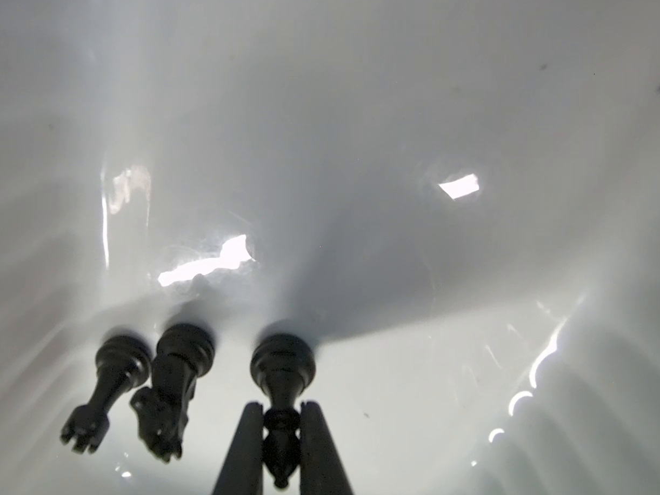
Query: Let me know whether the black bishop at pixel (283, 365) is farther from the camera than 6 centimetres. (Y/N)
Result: Y.
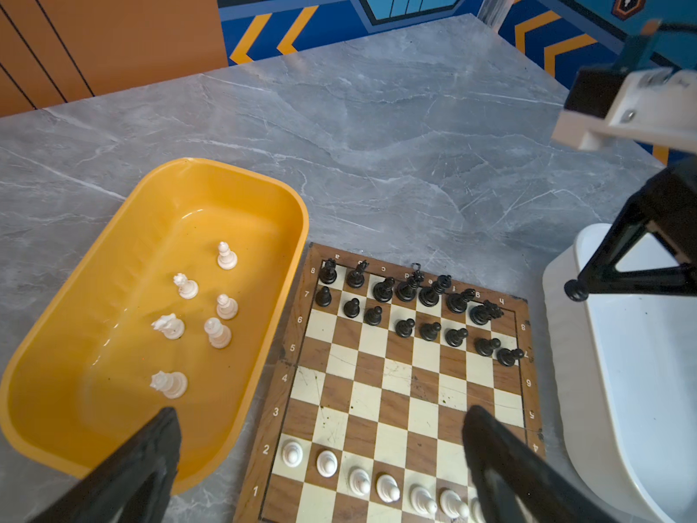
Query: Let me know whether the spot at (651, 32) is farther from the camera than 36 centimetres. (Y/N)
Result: N.
